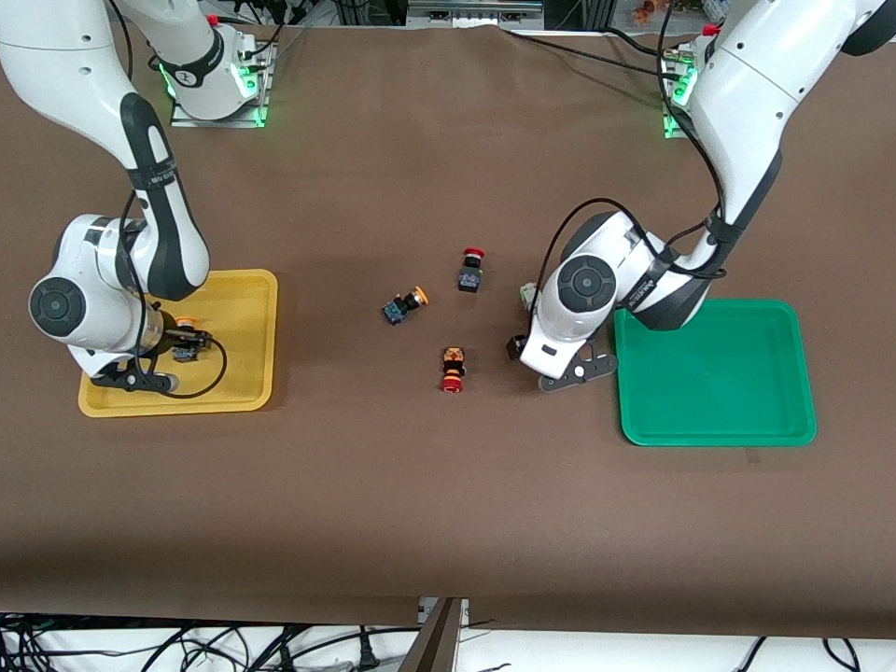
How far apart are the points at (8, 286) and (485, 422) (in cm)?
92.6
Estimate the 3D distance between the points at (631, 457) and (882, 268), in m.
0.62
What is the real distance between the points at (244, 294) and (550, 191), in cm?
62.0
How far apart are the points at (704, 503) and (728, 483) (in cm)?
5.5
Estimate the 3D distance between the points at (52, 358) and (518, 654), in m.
0.95
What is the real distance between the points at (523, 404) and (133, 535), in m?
0.68
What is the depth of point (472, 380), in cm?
108.4
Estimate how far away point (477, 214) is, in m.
1.19
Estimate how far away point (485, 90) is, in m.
1.27
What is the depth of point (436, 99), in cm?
126.2
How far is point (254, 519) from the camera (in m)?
1.01
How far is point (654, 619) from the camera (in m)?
0.96
